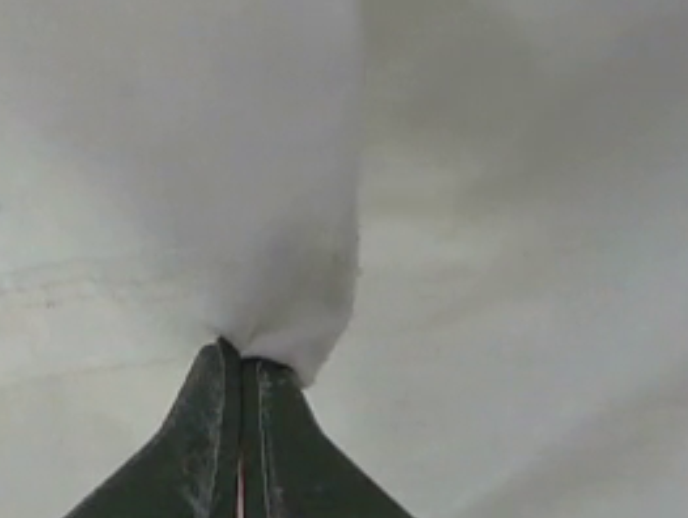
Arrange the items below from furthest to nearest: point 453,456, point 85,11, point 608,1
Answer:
1. point 453,456
2. point 85,11
3. point 608,1

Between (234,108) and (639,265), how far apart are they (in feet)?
0.24

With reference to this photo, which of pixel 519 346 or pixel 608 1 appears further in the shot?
pixel 519 346

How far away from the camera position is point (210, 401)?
0.12 m

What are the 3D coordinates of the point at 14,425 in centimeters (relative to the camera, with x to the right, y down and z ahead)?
(-7.8, 3.9, 23.6)

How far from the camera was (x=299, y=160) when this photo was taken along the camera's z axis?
17.7cm

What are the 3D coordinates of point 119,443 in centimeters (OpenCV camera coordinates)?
(-5.1, 4.2, 23.0)

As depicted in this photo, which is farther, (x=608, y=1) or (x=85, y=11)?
(x=85, y=11)

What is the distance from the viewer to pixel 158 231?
0.618ft

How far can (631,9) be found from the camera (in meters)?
0.16

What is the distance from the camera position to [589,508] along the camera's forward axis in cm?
19.9

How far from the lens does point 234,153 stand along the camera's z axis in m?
0.18

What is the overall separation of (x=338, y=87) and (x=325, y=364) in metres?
0.06

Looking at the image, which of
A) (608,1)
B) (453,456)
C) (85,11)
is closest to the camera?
(608,1)

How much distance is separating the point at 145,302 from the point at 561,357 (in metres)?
0.08

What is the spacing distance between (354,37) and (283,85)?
0.01m

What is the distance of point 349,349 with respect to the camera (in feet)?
0.67

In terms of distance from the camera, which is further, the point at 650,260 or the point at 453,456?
the point at 453,456

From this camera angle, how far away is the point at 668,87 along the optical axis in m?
0.16

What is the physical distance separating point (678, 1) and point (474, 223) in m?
0.05

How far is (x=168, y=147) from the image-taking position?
182mm

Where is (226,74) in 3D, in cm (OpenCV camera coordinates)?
(-2.1, -3.2, 17.6)

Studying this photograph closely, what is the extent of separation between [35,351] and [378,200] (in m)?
0.08
